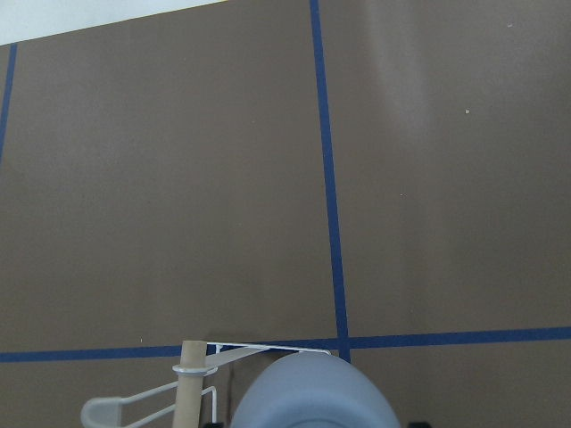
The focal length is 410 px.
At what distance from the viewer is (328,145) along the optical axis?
42.8 cm

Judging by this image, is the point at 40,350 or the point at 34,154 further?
the point at 34,154

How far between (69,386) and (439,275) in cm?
38.3

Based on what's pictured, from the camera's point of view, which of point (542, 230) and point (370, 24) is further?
point (370, 24)

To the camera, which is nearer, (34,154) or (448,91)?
(448,91)

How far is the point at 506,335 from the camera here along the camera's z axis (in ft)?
1.170

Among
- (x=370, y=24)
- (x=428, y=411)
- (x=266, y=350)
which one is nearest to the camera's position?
(x=428, y=411)

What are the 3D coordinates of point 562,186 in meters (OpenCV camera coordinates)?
(0.252, -0.026, 0.376)

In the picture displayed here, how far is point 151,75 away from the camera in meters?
0.493

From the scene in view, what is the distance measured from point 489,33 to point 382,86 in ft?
0.394

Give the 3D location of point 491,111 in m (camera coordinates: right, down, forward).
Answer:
(0.201, -0.102, 0.404)

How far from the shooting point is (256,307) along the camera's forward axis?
0.404m

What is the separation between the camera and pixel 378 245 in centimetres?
39.5

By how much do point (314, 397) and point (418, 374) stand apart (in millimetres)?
241

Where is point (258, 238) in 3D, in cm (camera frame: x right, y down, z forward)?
(-2.8, 2.3, 42.0)

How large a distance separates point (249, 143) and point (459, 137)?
21.3cm

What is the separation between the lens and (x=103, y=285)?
1.447ft

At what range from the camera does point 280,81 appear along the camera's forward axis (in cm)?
45.7

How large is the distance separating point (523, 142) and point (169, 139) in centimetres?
36.5

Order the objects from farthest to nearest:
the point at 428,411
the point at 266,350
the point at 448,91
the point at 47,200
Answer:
the point at 47,200 > the point at 448,91 > the point at 266,350 > the point at 428,411

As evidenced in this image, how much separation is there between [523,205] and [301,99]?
9.52 inches

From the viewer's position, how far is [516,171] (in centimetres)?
38.7

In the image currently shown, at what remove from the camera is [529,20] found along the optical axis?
0.418m
